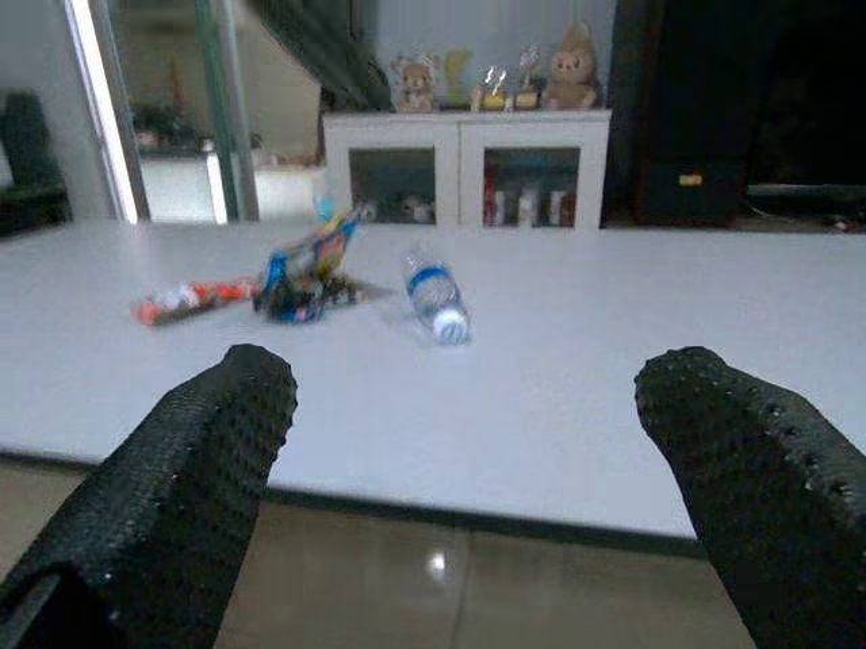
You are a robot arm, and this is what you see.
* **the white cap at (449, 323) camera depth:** 493 mm
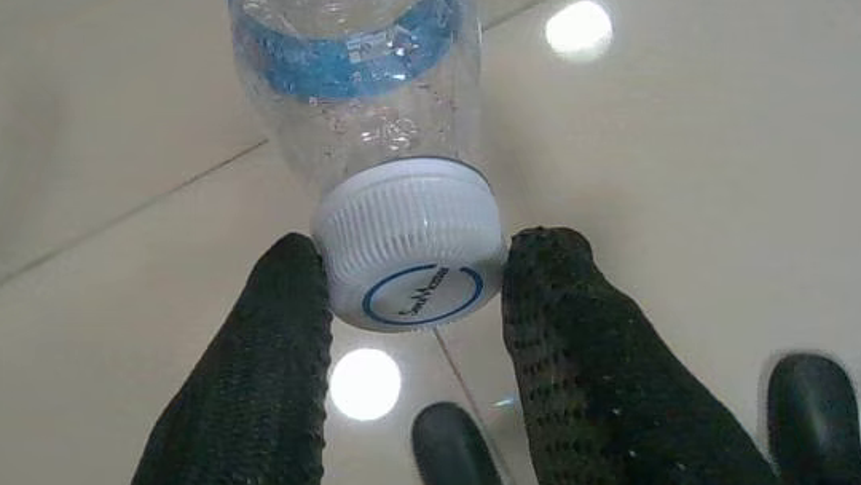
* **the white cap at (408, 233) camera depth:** 89 mm
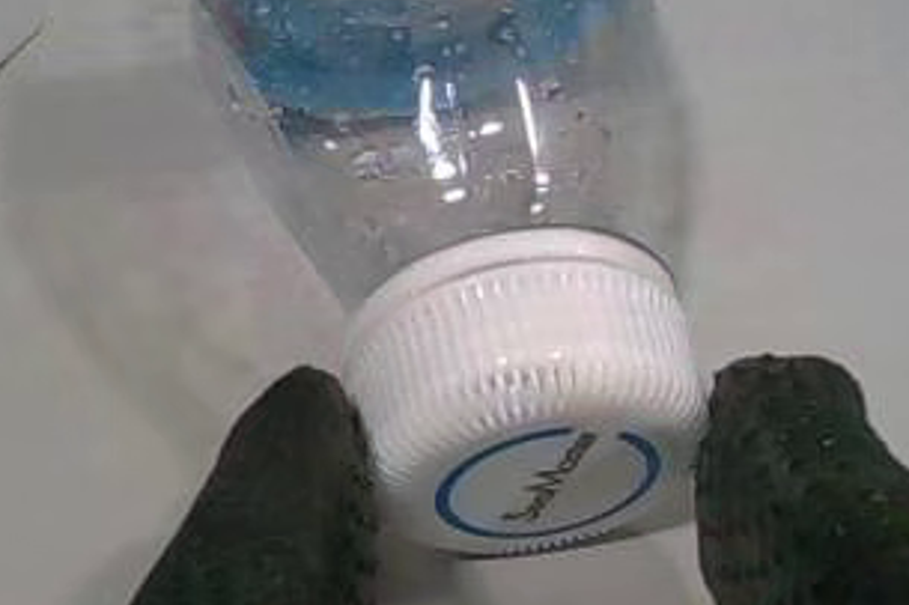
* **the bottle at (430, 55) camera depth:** 114 mm
